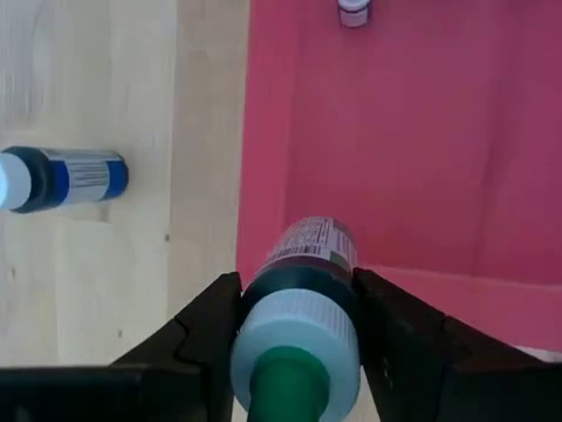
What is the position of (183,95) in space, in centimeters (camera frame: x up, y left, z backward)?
(7.4, 6.3, -24.1)

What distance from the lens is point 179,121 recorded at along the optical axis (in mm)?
244

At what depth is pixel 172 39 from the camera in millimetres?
237

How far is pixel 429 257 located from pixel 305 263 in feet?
0.51

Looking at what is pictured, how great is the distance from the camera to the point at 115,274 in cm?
26.9

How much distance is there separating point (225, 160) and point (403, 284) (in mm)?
134

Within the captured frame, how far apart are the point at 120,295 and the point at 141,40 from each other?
178 millimetres

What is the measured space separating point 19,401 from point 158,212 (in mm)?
231

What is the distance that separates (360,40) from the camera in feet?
0.71

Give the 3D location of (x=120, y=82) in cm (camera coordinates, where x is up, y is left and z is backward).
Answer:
(8.6, 10.8, -24.8)

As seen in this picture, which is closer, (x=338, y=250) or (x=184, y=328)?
(x=184, y=328)

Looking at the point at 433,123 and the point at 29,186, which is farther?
the point at 433,123

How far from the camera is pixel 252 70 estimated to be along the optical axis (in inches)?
9.09

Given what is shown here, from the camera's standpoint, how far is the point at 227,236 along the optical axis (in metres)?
0.25

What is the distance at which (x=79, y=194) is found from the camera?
21.0 cm

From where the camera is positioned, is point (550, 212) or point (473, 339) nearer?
point (473, 339)

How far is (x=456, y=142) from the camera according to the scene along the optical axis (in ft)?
0.71

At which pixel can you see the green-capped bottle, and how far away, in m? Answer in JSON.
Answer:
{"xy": [297, 307], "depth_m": 0.080}
